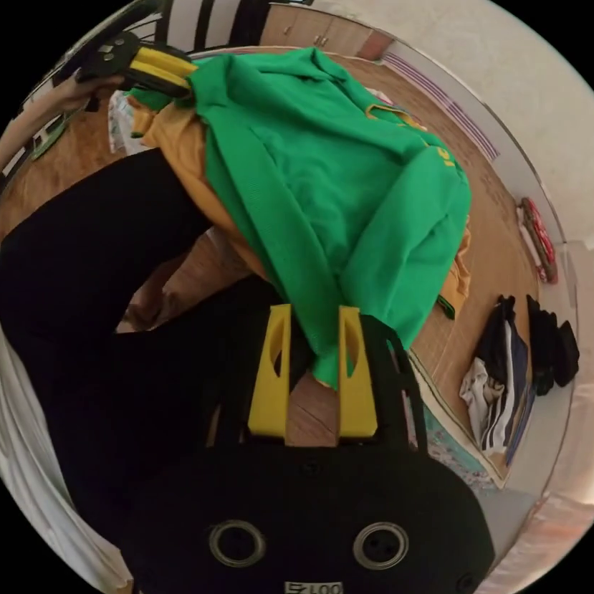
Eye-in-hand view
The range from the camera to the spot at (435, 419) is 33.0 cm.
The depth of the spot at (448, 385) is 33.5 cm.
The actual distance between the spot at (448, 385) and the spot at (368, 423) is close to 44.0 cm.
